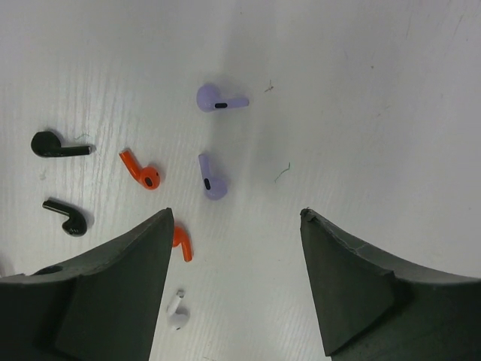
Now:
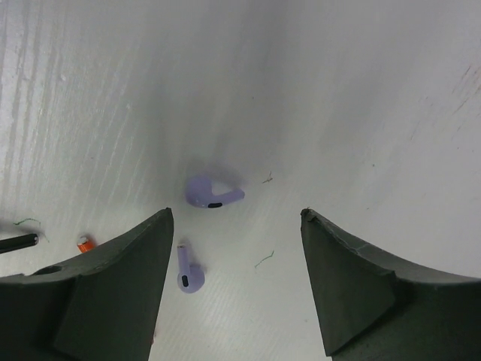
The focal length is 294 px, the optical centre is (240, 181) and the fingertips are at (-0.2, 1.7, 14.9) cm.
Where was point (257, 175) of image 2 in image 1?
[259, 84]
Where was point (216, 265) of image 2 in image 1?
[237, 178]
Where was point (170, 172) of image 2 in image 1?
[183, 84]
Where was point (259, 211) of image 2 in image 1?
[266, 119]
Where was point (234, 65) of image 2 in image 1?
out of view
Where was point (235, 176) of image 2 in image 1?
[239, 86]
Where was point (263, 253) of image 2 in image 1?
[280, 166]
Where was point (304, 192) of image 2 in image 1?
[306, 100]
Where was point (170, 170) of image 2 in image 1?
[183, 82]
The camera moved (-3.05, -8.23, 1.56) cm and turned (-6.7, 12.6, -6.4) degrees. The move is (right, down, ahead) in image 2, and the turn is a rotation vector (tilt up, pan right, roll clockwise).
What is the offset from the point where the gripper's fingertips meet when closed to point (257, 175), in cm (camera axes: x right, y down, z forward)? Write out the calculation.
Same point in image 1: (259, 84)
Lens distortion: small
Corrected for the turn = (259, 84) rotated by (6.7, -12.6, 6.4) degrees = (207, 43)
Shift in y = 43 − 175 = -132 px
Pixels from centre = 43 − 181 = -138 px
Depth = (focal length × move down − pixels from centre × move ahead) ÷ shift = (294 × (-8.23) − (-138) × 1.56) ÷ (-132) = (-2419.62 − (-215.28)) ÷ (-132) = -2204.34 ÷ (-132) = 16.7 cm
Right of the camera = (x − centre x) × depth ÷ focal length = (257 − 240) × 16.7 ÷ 294 = 1.0 cm
Down from the camera = (y − centre y) × depth ÷ focal length = (175 − 181) × 16.7 ÷ 294 = -0.3 cm
From the fingertips = (right, down, depth) − fingertips = (1.0, -0.3, 16.7) − (-0.2, 1.7, 14.9) = (1.2, -2.0, 1.8) cm
Would the fingertips close on that exact spot? no
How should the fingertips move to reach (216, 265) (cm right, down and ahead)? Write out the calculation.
Same point in image 1: (237, 178)
Lens distortion: small
Corrected for the turn = (237, 178) rotated by (6.7, -12.6, 6.4) degrees = (173, 139)
Shift in y = 139 − 265 = -126 px
Pixels from centre = 139 − 181 = -42 px
Depth = (focal length × move down − pixels from centre × move ahead) ÷ shift = (294 × (-8.23) − (-42) × 1.56) ÷ (-126) = (-2419.62 − (-65.52)) ÷ (-126) = -2354.1 ÷ (-126) = 18.7 cm
Right of the camera = (x − centre x) × depth ÷ focal length = (216 − 240) × 18.7 ÷ 294 = -1.5 cm
Down from the camera = (y − centre y) × depth ÷ focal length = (265 − 181) × 18.7 ÷ 294 = 5.3 cm
From the fingertips = (right, down, depth) − fingertips = (-1.5, 5.3, 18.7) − (-0.2, 1.7, 14.9) = (-1.3, 3.6, 3.8) cm
Would the fingertips close on that exact spot? no
